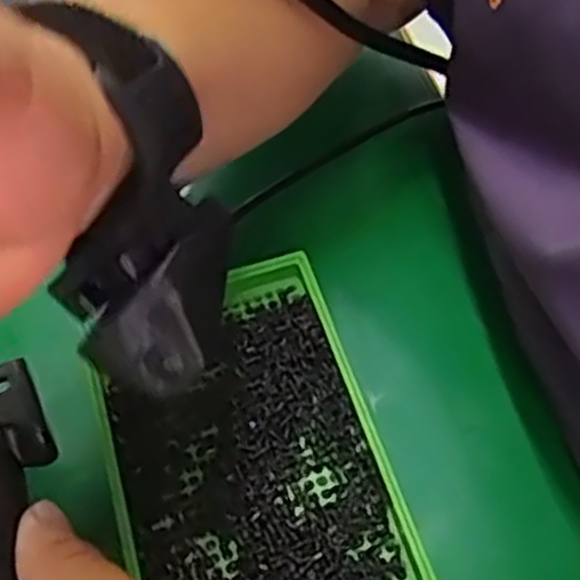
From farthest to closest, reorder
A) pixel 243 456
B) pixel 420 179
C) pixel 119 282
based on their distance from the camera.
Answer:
pixel 420 179 > pixel 243 456 > pixel 119 282

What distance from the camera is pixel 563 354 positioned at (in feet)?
1.120

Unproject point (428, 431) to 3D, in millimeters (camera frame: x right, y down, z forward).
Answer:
(50, 51, 313)

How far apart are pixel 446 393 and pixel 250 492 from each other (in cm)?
8.5

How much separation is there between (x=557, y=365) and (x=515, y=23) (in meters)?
0.138

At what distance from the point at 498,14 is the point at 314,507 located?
17.0 cm

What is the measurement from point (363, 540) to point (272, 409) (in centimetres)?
5.4

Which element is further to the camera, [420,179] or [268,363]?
[420,179]

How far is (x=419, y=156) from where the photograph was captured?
38.2 centimetres

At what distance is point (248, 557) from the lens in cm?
27.6

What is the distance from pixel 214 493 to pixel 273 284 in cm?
8.5

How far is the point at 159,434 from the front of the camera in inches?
11.81

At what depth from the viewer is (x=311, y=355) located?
0.313 m

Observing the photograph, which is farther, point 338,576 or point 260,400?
point 260,400

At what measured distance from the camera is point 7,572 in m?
0.238

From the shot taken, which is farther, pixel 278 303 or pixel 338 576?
pixel 278 303

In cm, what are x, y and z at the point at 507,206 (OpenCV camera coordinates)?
(7.4, -2.9, 29.6)

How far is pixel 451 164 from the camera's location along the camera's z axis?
0.376 m

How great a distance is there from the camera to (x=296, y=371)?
311 mm

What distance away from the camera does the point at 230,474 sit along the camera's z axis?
296mm

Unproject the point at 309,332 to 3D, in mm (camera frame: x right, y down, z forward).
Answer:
(7, 16, 316)

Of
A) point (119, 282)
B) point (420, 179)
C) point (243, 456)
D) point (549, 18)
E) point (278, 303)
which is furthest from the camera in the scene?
point (420, 179)

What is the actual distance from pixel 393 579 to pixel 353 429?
0.052m
